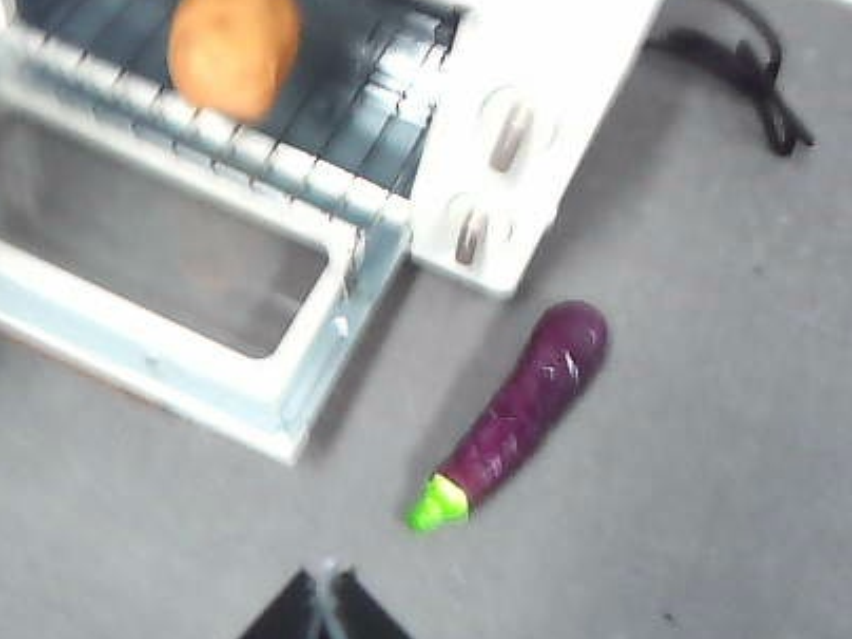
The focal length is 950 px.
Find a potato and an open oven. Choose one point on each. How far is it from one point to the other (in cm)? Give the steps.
Potato: at (235, 36), depth ≈ 46.6 cm
Open oven: at (545, 53), depth ≈ 40.5 cm
Offset in the image plane ≈ 14.1 cm
Depth offset = 46.6 - 40.5 = 6.1 cm
Total distance = sqrt(offset in the image plane^2 + depth offset^2) = sqrt(14.1^2 + 6.1^2) = 15.4 cm
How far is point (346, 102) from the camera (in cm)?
55.8
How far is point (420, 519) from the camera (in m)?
0.499
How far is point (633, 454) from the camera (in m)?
0.546
